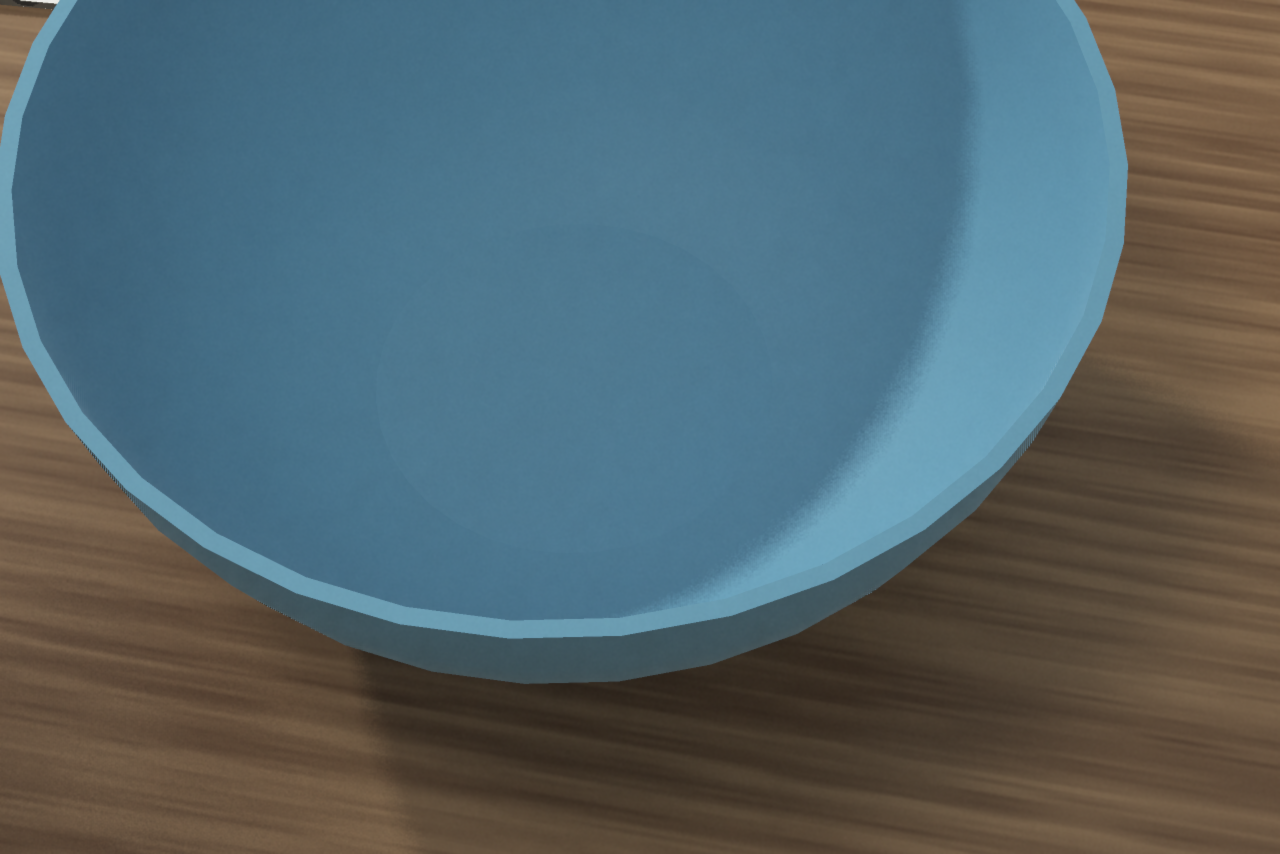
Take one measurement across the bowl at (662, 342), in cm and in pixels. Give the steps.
True size ≈ 16.9 cm
Opposite edges: (21, 342), (1089, 342)
Apparent size = 1089 − 21 = 1068 px
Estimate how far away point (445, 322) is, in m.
0.475
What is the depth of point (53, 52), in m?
0.420
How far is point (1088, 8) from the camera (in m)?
0.524
